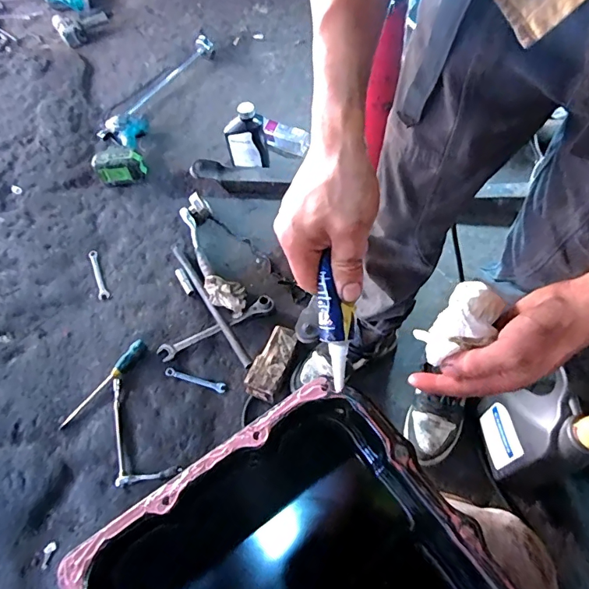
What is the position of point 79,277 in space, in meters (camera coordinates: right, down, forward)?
(-0.551, -0.043, 1.151)

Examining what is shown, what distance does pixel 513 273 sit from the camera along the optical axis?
0.64 metres

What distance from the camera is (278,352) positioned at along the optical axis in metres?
0.98

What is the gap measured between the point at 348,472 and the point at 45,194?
1301mm

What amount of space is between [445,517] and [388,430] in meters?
0.07

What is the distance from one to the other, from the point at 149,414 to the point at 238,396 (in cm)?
19.0

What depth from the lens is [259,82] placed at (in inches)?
63.40

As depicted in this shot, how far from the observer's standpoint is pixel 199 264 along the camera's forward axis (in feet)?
3.79

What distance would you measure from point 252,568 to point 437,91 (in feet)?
1.53

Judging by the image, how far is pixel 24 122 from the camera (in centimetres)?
152.1

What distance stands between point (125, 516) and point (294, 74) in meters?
1.54

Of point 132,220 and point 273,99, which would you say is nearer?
point 132,220

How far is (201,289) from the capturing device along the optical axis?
1.10 metres

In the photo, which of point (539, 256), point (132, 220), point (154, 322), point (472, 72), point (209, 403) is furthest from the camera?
point (132, 220)

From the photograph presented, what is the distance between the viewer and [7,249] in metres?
1.20

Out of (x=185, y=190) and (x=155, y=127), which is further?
(x=155, y=127)

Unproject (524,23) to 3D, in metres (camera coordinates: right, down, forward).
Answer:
(0.193, -0.227, 0.377)

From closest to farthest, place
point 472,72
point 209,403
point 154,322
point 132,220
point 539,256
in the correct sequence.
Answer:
point 472,72
point 539,256
point 209,403
point 154,322
point 132,220

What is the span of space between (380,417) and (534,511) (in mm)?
699

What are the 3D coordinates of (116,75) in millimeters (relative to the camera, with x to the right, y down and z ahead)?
(-673, -829, 1695)

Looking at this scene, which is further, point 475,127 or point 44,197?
point 44,197

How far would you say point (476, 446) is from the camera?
0.89 metres

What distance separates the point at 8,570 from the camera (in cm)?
79.9
